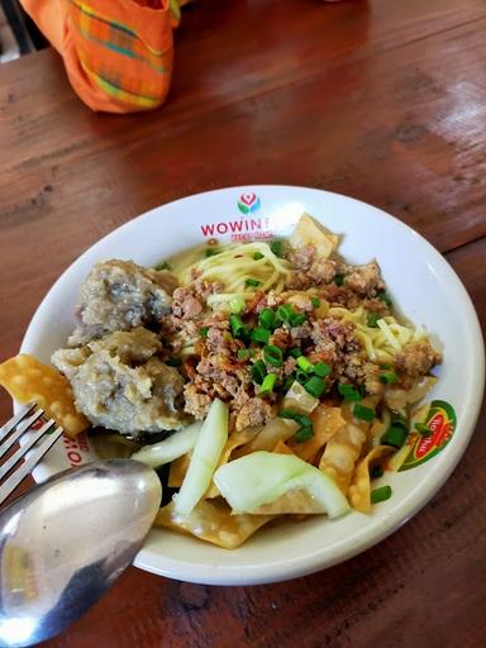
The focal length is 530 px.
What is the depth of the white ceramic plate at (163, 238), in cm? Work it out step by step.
Opposite edges: (20, 348), (484, 348)
True span ≈ 22.0 cm
Apparent span = 484 − 20 = 464 px
Depth = focal length × true span ÷ apparent span = 530 × 22.0 ÷ 464 = 25.1 cm
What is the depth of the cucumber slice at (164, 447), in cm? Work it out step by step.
Opposite edges: (131, 459), (202, 426)
True span ≈ 3.4 cm
Apparent span = √((202 − 131)² + (459 − 426)²) = 78 px
Depth = focal length × true span ÷ apparent span = 530 × 3.4 ÷ 78 = 23.1 cm
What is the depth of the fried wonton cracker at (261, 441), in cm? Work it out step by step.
Opposite edges: (233, 459), (288, 419)
True span ≈ 3.0 cm
Apparent span = √((288 − 233)² + (459 − 419)²) = 68 px
Depth = focal length × true span ÷ apparent span = 530 × 3.0 ÷ 68 = 23.4 cm
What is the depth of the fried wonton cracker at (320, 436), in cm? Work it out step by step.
Opposite edges: (339, 407), (298, 456)
True span ≈ 2.8 cm
Apparent span = √((339 − 298)² + (456 − 407)²) = 64 px
Depth = focal length × true span ÷ apparent span = 530 × 2.8 ÷ 64 = 23.2 cm
